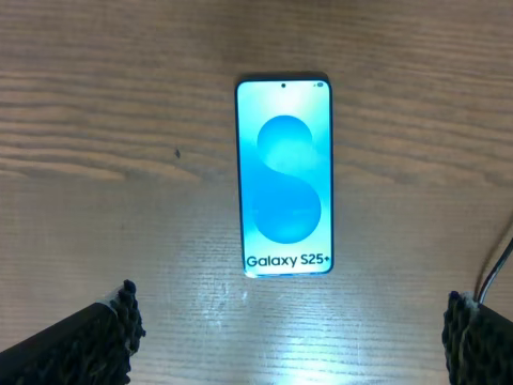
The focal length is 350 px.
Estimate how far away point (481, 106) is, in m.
0.29
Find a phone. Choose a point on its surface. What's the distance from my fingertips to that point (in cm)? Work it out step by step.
Where the fingertips would meet: at (292, 315), depth ≈ 9.5 cm
Phone: at (284, 110), depth ≈ 26.8 cm
Forward = object depth - fingertip depth = 26.8 - 9.5 = 17.3 cm
Right of the fingertips ≈ -0.8 cm
Down from the fingertips ≈ -9.7 cm
Total distance = sqrt(forward^2 + right^2 + down^2) = sqrt(17.3^2 + (-0.8)^2 + (-9.7)^2) = 19.8 cm
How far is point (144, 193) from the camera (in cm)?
27.9
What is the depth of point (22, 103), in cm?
26.3
